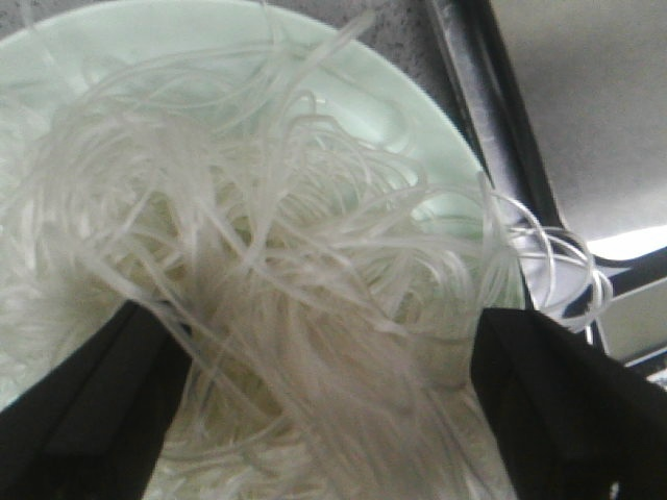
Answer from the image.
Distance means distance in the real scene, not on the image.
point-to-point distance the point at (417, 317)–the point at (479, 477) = 3.9 centimetres
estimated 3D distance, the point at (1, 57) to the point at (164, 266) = 7.4 centimetres
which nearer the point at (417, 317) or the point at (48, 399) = the point at (48, 399)
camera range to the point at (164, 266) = 11.4 centimetres
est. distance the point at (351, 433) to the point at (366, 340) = 2.0 centimetres
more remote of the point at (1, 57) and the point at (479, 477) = the point at (1, 57)
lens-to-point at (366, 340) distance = 11.7 centimetres
